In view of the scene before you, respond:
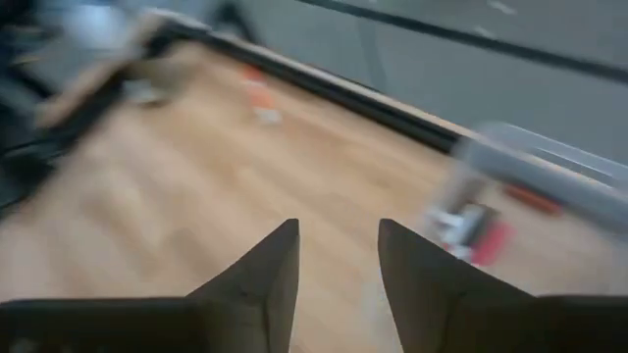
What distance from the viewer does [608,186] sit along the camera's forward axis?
23.3cm

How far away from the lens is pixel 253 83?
48.5 cm

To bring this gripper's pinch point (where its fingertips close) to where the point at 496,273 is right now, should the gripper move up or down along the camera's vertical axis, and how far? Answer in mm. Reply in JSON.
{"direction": "down", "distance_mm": 65}

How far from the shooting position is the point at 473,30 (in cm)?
142.8

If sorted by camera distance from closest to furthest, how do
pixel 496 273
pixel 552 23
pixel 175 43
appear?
pixel 496 273, pixel 175 43, pixel 552 23

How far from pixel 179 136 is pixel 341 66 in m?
1.265

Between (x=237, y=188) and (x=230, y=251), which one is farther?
(x=237, y=188)

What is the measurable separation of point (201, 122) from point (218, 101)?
4.2 centimetres

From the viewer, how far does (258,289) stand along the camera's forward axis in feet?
0.197

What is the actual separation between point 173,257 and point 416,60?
4.605 ft

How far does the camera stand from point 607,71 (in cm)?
115.7

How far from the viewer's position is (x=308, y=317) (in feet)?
1.012

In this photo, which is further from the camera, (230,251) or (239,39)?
(239,39)

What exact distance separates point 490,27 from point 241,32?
1322 millimetres

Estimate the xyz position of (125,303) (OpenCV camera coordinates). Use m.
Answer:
(-0.020, 0.014, 0.035)

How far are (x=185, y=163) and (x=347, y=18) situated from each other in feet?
5.227

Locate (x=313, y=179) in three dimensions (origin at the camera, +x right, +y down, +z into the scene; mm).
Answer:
(3, 2, 378)

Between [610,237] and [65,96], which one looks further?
[65,96]

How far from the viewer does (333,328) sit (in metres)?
0.297

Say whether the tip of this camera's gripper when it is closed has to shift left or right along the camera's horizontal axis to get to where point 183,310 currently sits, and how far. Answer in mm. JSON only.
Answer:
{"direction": "left", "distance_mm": 24}

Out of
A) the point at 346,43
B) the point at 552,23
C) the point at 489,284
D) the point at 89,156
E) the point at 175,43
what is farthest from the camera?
the point at 346,43

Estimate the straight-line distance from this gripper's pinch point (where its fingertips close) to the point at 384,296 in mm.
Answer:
217

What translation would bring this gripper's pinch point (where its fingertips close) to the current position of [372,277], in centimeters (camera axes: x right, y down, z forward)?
(4.9, 7.8, 19.8)

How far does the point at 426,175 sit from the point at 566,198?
0.395 ft

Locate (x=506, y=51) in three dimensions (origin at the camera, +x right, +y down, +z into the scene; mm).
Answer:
(823, -534, 1326)

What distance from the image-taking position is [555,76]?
1210 millimetres

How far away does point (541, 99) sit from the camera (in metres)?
1.186
